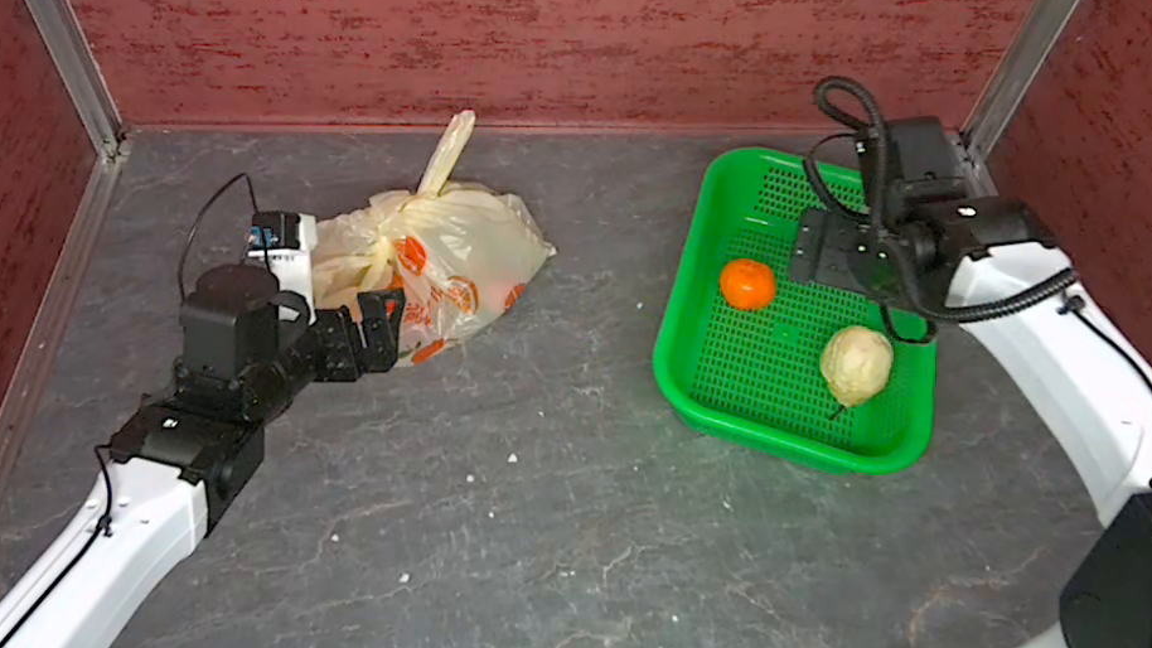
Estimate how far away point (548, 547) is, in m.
0.885
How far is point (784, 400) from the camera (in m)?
0.984
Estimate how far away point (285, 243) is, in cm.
72.2
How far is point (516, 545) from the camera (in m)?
0.887
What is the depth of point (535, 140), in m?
1.246
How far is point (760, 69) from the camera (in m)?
1.194
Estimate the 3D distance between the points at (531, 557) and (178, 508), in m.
0.421
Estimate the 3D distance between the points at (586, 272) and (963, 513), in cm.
46.7
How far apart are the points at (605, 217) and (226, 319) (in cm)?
63.3
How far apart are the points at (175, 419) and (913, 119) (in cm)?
56.6
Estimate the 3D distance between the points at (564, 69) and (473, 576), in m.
0.636
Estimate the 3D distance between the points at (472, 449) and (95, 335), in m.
0.454
